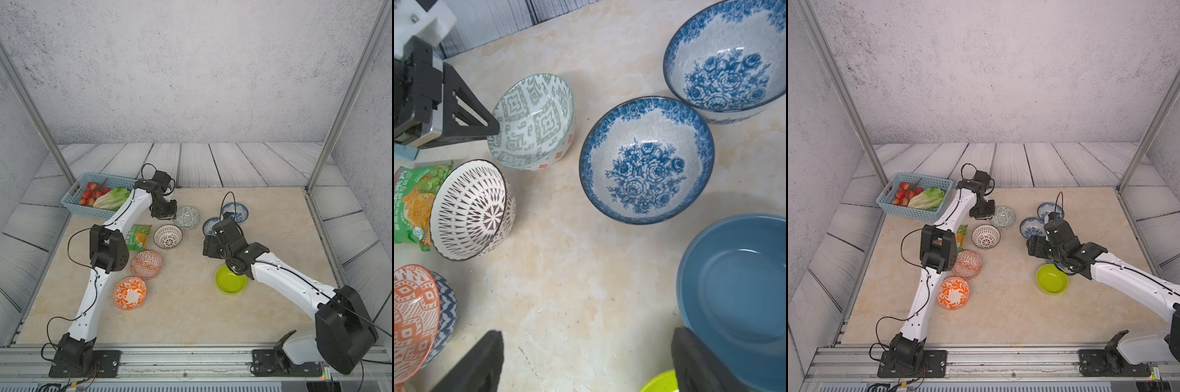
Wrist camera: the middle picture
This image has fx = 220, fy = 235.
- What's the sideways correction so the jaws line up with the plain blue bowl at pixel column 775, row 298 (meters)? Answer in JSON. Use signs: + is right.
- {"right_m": 0.157}
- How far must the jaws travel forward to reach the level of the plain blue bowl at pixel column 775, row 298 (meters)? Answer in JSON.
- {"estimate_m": 0.068}
